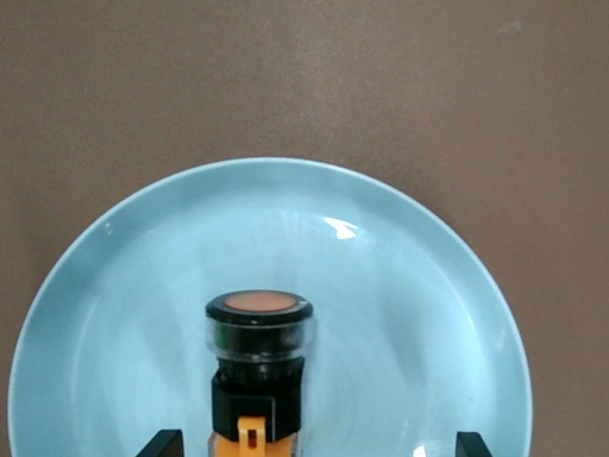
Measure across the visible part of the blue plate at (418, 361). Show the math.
Actual span: about 17.9 cm
Opposite edges: (14, 360), (525, 360)
Apparent span = 525 - 14 = 511 px
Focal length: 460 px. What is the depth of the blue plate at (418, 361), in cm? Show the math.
Distance = focal length * actual span / apparent span = 460 * 17.9 / 511 = 16.1 cm
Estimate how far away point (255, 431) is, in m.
0.147
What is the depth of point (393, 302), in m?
0.175
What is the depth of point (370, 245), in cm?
17.3
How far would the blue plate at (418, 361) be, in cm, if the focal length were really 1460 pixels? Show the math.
Distance = focal length * actual span / apparent span = 1460 * 17.9 / 511 = 51.1 cm
